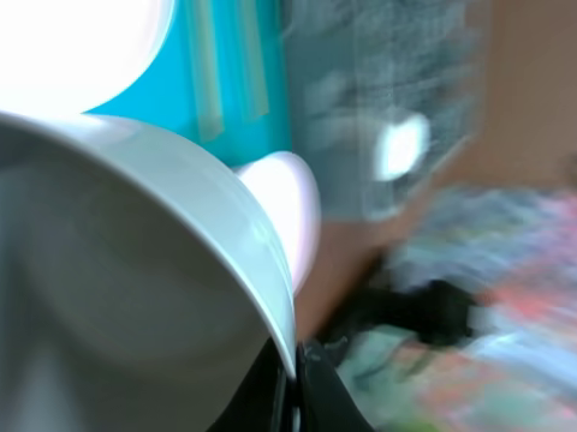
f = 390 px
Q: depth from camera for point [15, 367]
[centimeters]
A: I'd estimate 12.5 centimeters.
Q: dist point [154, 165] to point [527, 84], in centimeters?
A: Estimated: 93.3 centimeters.
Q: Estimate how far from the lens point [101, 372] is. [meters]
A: Close to 0.136 meters.
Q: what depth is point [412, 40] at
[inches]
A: 21.8 inches from the camera.
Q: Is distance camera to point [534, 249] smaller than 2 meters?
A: Yep
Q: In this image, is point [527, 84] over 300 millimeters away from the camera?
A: Yep
